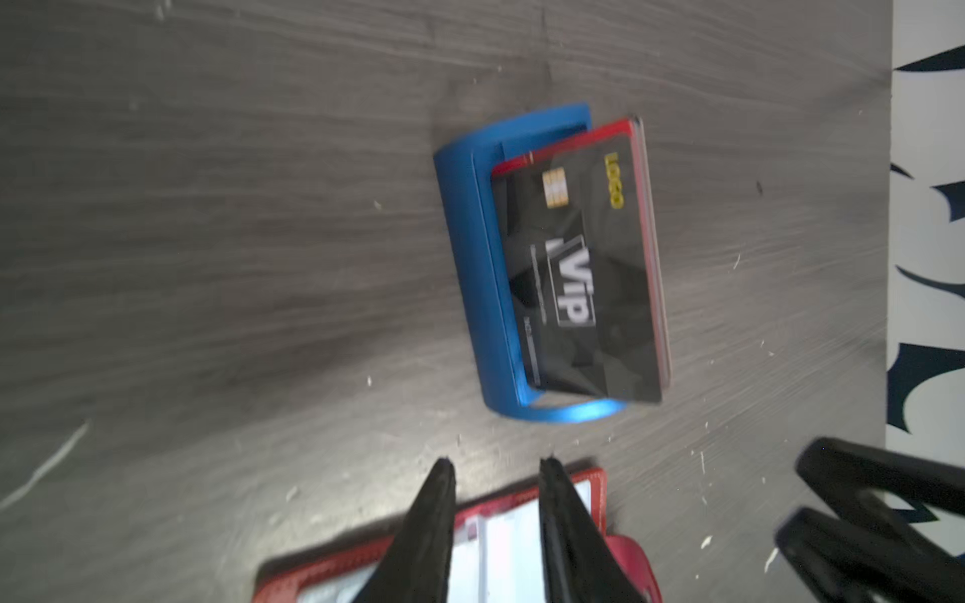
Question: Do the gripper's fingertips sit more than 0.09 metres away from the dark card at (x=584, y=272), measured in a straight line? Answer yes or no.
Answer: No

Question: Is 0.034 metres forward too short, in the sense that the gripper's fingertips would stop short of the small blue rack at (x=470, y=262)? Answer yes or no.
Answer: Yes

